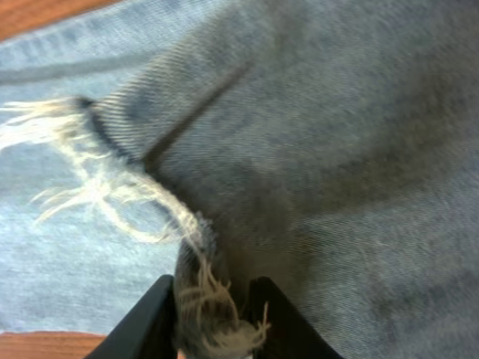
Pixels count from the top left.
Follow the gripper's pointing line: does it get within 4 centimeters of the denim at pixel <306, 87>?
no
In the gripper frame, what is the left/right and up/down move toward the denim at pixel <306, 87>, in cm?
3.8 centimeters right / 3.8 centimeters up
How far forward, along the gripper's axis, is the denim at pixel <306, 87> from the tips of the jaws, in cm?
about 7.6 centimeters
